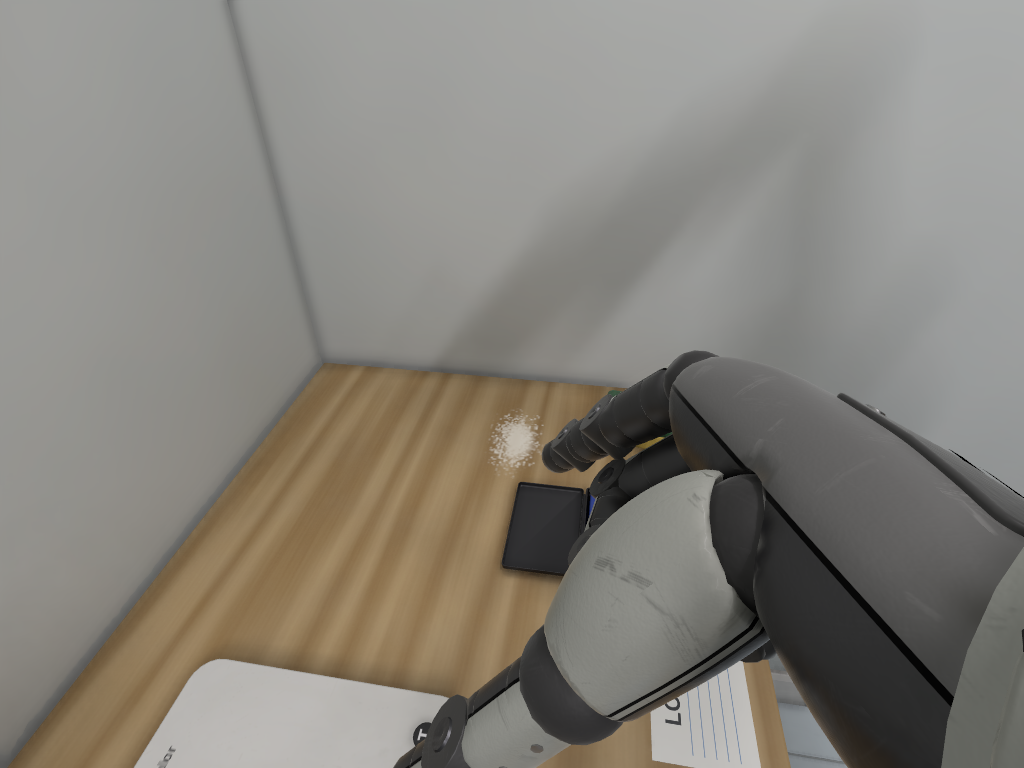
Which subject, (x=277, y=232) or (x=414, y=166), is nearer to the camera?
(x=414, y=166)

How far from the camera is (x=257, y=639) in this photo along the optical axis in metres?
0.47

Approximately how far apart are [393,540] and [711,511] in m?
0.52

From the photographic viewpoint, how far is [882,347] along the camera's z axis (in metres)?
0.68

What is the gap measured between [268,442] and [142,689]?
29.3cm

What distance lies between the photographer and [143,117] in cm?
48.2

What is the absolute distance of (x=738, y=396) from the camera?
8.8 centimetres

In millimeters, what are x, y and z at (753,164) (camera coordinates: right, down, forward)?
(254, -231, 580)

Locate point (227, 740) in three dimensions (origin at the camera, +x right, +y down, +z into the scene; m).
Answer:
(-0.204, 0.256, 0.396)

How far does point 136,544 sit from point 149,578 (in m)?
0.04

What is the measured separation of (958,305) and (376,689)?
2.379 ft

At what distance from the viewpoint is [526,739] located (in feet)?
0.29

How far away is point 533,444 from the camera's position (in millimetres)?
670

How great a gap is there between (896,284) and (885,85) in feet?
0.71

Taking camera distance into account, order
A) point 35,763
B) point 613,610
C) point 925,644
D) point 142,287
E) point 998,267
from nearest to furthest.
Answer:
point 925,644, point 613,610, point 35,763, point 142,287, point 998,267

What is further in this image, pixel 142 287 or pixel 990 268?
pixel 990 268

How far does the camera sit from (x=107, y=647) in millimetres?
472

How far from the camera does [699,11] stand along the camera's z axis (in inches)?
20.16

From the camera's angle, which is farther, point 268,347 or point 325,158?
point 268,347

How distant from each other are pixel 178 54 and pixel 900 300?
0.80 metres

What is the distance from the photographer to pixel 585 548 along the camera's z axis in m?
0.09

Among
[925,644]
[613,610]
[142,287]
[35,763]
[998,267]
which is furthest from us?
[998,267]

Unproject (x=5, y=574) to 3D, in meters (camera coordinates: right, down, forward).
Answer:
(-0.366, 0.138, 0.399)
